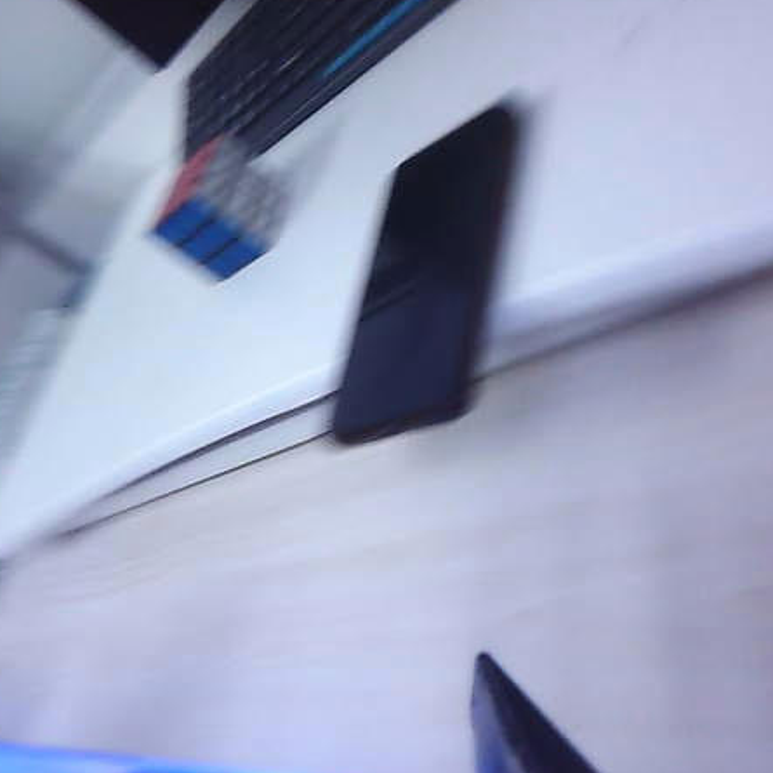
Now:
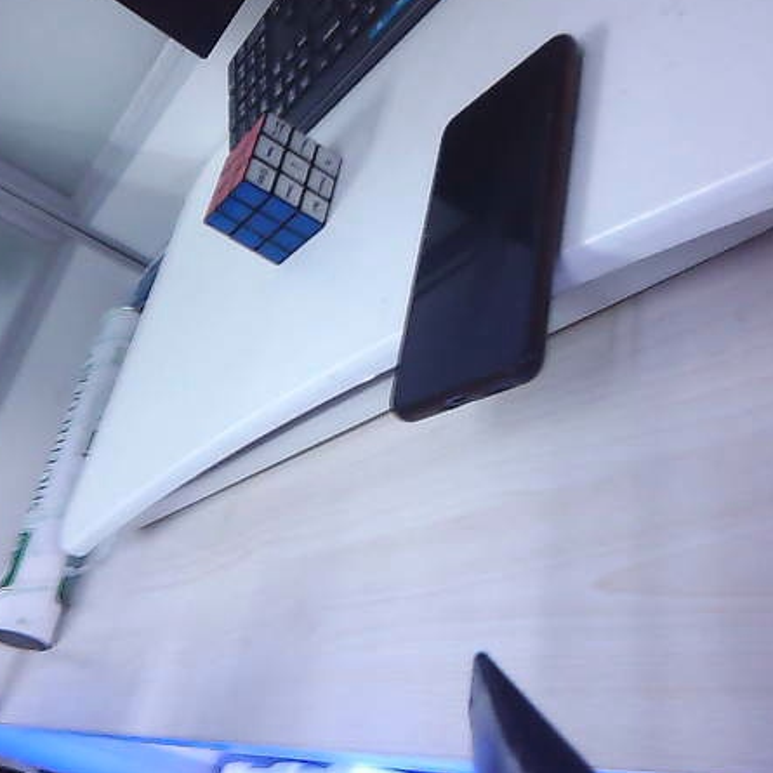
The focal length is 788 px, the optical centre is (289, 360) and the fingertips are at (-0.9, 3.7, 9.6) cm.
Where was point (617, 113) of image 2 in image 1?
[559, 171]
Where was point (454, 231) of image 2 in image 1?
[399, 263]
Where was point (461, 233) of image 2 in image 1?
[405, 267]
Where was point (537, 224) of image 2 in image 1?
[477, 272]
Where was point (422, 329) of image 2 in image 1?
[360, 358]
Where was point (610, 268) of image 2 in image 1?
[541, 321]
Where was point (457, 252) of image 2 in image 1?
[400, 283]
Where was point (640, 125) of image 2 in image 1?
[578, 188]
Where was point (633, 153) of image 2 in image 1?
[570, 215]
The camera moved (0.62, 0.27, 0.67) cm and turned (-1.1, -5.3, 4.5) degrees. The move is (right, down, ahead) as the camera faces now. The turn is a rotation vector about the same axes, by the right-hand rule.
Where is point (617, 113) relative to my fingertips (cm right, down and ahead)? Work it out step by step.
Same point in image 1: (559, 171)
Lens distortion: small, but the point shifts too little to triangulate reliably
Estimated depth ≈ 27.5 cm
Right of the camera = (x − centre x) × depth ÷ focal length = (617 − 289) × 27.5 ÷ 788 = 11.4 cm
Down from the camera = (y − centre y) × depth ÷ focal length = (113 − 360) × 27.5 ÷ 788 = -8.6 cm
Offset = (right, down, depth) − fingertips = (11.4, -8.6, 27.5) − (-0.9, 3.7, 9.6) = (12.3, -12.3, 17.9) cm
If I closed now, would that point be between the fingertips? no
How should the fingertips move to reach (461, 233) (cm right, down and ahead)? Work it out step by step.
Same point in image 1: (405, 267)
Lens distortion: small
With the camera's turn undone = (405, 267) rotated by (1.1, 5.3, -4.5) degrees = (473, 238)
Shift in x = 473 − 461 = 12 px
Pixels from centre = 473 − 289 = 184 px
Depth = (focal length × move right − pixels from centre × move ahead) ÷ shift = (788 × 0.62 − 184 × 0.67) ÷ 12 = (488.56 − 123.28) ÷ 12 = 365.28 ÷ 12 = 30.4 cm
Right of the camera = (x − centre x) × depth ÷ focal length = (461 − 289) × 30.4 ÷ 788 = 6.6 cm
Down from the camera = (y − centre y) × depth ÷ focal length = (233 − 360) × 30.4 ÷ 788 = -4.9 cm
Offset = (right, down, depth) − fingertips = (6.6, -4.9, 30.4) − (-0.9, 3.7, 9.6) = (7.5, -8.6, 20.8) cm
If I closed now, would that point be between the fingertips? no
